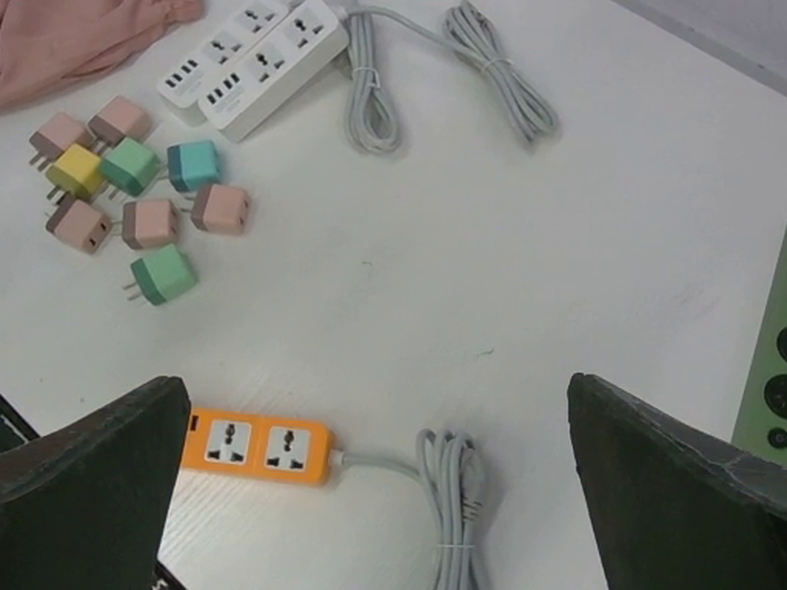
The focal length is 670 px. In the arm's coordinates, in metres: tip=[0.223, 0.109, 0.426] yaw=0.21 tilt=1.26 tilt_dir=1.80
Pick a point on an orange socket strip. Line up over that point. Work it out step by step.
Orange socket strip: pixel (259, 447)
Going straight down, the gripper lands at: (414, 519)
Offset right in the image ≈ -0.123 m
Offset up in the image ≈ 0.053 m
Image right, in the arm's axes = (cos(yaw), sin(yaw)) = (cos(0.21), sin(0.21)) = (0.978, 0.208)
Image up, in the arm's axes = (-sin(yaw), cos(yaw)) = (-0.208, 0.978)
Move = offset right · image right + offset up · image up = -0.123 · (0.978, 0.208) + 0.053 · (-0.208, 0.978) = (-0.131, 0.026) m
New position = tip + move = (0.223, 0.109) + (-0.131, 0.026) = (0.092, 0.135) m
Length of the move = √((-0.131)² + 0.026²) = 0.134 m
Lined up before the move (within 0.02 m)? 0.134 ≥ 0.02, so no
